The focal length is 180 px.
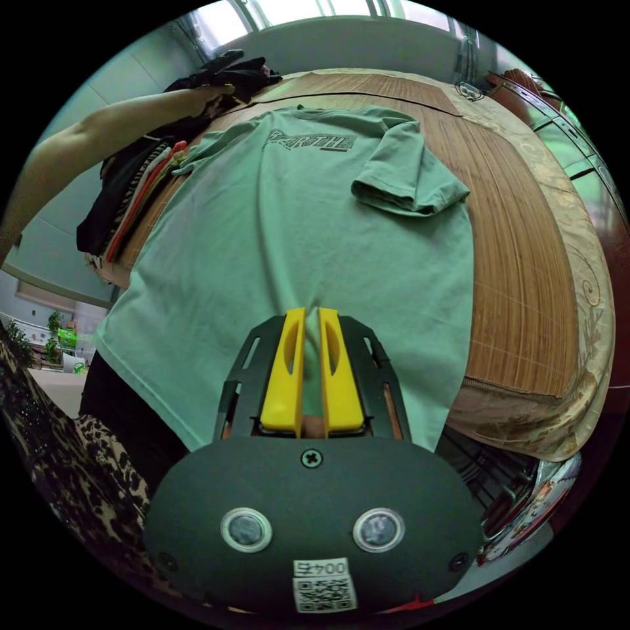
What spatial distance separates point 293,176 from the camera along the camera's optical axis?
9.27 inches

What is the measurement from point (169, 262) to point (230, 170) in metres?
0.222

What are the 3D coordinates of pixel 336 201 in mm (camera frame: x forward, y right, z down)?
(210, 26, -155)

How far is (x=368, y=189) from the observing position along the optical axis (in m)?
0.197

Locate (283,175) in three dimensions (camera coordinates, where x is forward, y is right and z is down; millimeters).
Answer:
(240, -55, -234)

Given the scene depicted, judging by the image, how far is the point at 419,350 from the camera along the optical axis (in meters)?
0.157

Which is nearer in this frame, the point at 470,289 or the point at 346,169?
the point at 470,289

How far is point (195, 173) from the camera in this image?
0.962 feet

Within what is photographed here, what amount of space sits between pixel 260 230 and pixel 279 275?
79 millimetres

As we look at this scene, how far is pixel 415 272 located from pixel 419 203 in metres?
0.101

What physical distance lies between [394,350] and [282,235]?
182 millimetres

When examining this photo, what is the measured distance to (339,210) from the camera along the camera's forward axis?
20.6cm

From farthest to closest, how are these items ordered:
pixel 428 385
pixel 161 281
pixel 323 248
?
1. pixel 161 281
2. pixel 323 248
3. pixel 428 385

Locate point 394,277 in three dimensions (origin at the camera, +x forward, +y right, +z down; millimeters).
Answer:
(177, 80, -44)

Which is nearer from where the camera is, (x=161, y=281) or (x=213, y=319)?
(x=213, y=319)

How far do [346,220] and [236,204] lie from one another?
0.184 m

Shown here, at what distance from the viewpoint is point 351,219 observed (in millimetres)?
200

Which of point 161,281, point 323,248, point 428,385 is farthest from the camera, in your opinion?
point 161,281

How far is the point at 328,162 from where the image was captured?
0.230 m

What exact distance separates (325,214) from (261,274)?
10.9cm

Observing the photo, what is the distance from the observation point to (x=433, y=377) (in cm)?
15.1

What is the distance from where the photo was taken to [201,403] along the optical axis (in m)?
0.199

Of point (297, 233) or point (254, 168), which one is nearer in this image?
point (297, 233)
